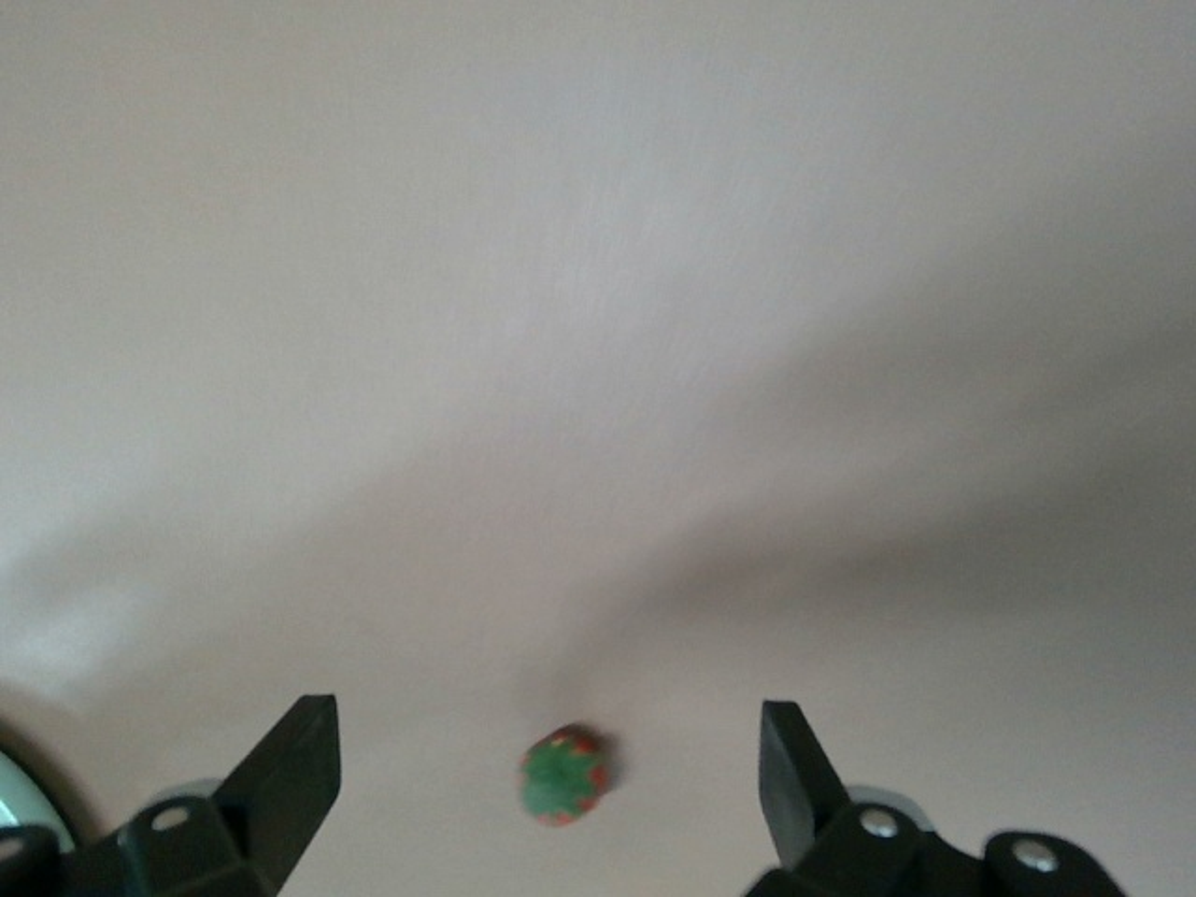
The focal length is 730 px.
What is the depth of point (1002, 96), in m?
0.186
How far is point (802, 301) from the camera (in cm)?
21.3
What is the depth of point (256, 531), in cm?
29.8
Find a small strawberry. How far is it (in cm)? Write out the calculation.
Position in the image: (563, 772)
Opposite edges: (528, 811), (601, 738)
Size in the image = sqrt((601 - 528)^2 + (811 - 738)^2) = 103 px
True size: about 4.0 cm
Distance from the camera = focal length * true size / size in the image = 730 * 4.0 / 103 = 28.3 cm
